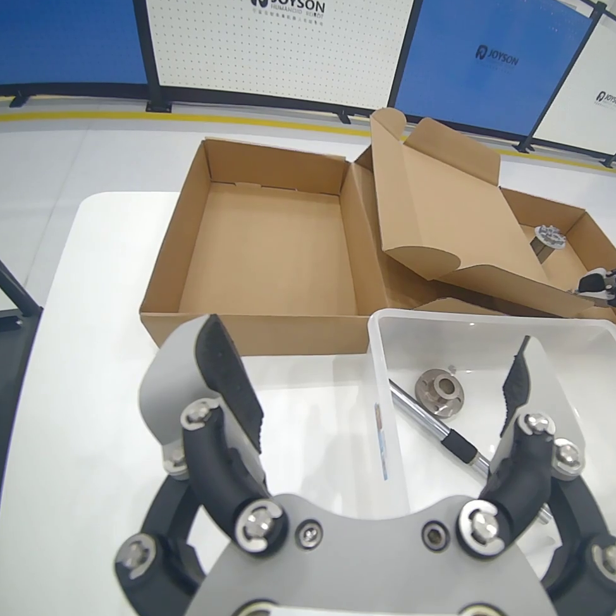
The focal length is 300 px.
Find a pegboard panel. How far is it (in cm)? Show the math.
Pixel: (274, 47)
Edges: (154, 56), (399, 56)
Apparent span = 399 - 154 = 245 px
Real span: about 135.9 cm
Depth = focal length * real span / apparent span = 300 * 135.9 / 245 = 166.4 cm
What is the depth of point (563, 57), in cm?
191.3
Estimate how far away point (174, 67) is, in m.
1.511
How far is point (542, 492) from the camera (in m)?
0.069
